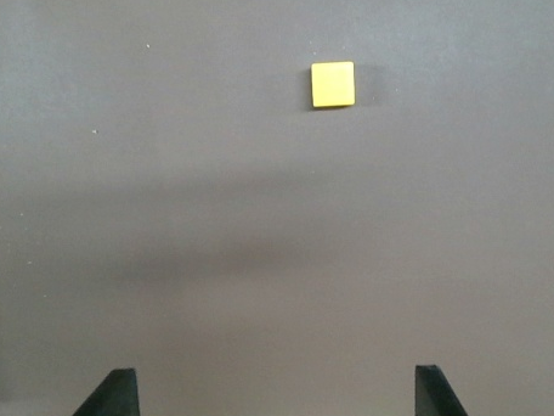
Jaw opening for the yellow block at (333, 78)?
50 millimetres
